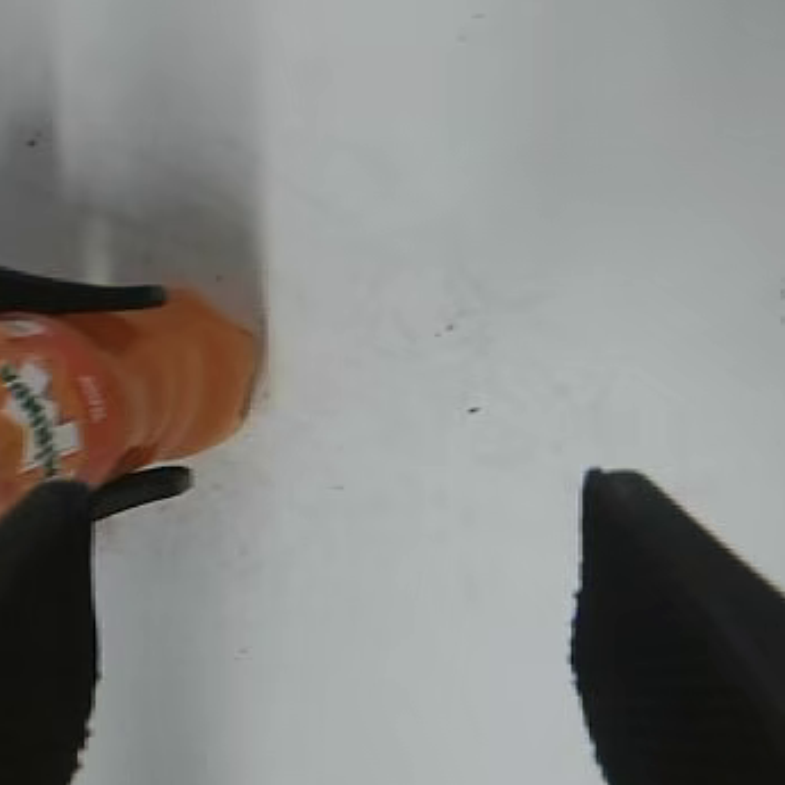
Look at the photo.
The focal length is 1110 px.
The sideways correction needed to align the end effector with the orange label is 6.8 centimetres to the left.
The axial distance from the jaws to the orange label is 14.0 centimetres.
